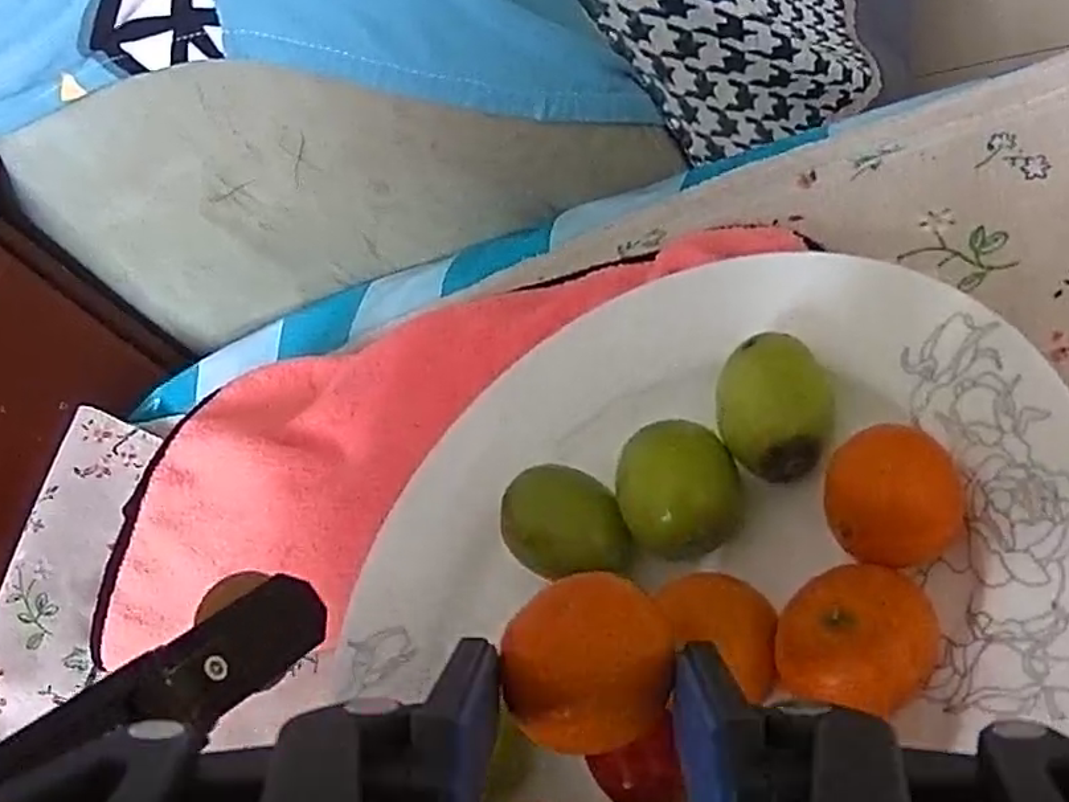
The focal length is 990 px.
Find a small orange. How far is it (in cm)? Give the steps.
Location: (715, 608)
Edge pixels: (671, 581), (773, 661)
Apparent span = √((773 - 671)² + (661 - 581)²) = 130 px
Actual span ≈ 2.7 cm
Depth = focal length × actual span / apparent span = 990 × 2.7 / 130 = 20.6 cm
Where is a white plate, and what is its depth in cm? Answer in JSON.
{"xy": [1031, 596], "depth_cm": 17.8}
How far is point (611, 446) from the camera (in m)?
0.269
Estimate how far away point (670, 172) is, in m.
0.391
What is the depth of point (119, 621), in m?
0.345
